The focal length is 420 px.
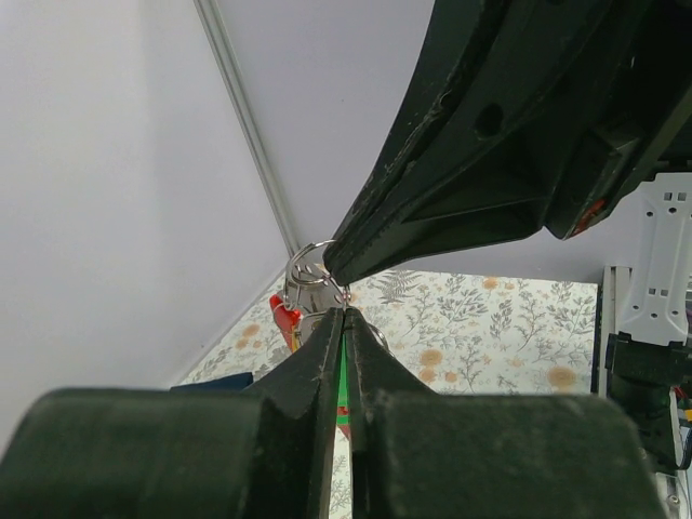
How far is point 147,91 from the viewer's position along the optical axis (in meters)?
0.756

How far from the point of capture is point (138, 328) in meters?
0.776

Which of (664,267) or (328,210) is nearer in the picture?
(664,267)

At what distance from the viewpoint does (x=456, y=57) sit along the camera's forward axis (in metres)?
0.106

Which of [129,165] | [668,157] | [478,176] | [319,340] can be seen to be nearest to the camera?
[319,340]

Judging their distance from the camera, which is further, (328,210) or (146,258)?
(328,210)

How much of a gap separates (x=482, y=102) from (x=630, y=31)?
32 millimetres

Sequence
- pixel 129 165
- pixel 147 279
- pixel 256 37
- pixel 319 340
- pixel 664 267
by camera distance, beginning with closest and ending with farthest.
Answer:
pixel 319 340 < pixel 664 267 < pixel 129 165 < pixel 147 279 < pixel 256 37

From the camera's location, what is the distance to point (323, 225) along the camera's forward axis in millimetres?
1066

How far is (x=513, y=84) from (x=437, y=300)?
0.771 metres

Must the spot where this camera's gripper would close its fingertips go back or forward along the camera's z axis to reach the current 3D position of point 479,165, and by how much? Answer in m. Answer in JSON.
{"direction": "back", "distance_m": 0.019}

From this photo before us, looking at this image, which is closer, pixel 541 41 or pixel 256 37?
pixel 541 41

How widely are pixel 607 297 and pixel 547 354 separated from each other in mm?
176

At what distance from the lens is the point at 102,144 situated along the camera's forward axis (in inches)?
27.32

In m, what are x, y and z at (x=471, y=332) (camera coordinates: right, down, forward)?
(0.220, 0.119, 0.750)

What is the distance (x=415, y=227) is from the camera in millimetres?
144

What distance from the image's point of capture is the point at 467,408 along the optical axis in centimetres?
3.4

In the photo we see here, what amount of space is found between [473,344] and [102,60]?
0.781 m

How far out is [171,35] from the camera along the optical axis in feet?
2.587

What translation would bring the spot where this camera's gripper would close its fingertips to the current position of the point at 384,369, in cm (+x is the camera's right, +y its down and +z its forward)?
(1.2, 0.4, -5.7)

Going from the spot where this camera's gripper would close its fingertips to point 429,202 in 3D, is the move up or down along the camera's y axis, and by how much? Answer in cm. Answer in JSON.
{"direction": "up", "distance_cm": 3.9}

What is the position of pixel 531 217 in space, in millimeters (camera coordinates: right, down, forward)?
(67, -17, 153)

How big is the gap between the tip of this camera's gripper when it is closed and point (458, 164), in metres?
0.067

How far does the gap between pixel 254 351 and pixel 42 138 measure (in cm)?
50.7

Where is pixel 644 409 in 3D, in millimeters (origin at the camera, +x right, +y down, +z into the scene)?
(374, 181, 524)

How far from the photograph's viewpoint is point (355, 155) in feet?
2.975
